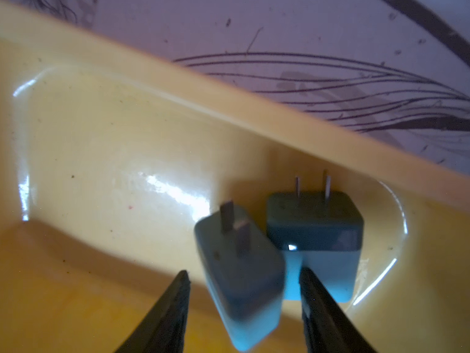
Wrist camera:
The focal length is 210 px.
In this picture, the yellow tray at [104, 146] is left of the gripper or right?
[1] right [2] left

2

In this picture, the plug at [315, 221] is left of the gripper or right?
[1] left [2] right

2

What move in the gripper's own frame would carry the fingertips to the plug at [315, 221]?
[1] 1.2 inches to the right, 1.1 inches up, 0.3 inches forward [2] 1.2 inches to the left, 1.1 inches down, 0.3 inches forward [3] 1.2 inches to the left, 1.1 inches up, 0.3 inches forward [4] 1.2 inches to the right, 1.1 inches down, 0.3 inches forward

1

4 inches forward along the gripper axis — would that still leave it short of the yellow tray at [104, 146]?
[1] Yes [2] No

2

